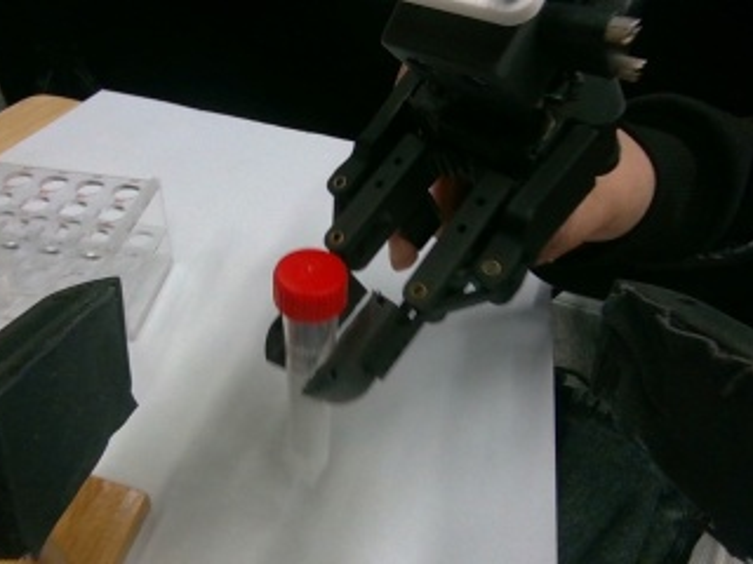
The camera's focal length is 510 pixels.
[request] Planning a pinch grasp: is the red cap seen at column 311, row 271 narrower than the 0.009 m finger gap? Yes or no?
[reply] No
